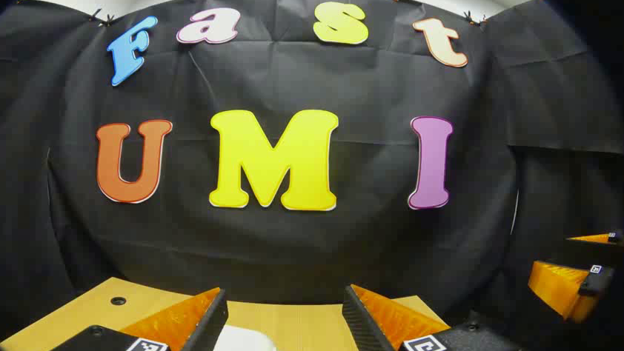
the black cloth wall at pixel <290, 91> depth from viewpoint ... 0.626m
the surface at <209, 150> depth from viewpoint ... 0.614m
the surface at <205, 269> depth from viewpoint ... 0.600m
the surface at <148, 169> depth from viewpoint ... 0.591m
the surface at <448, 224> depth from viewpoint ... 0.674m
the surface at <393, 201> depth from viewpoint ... 0.659m
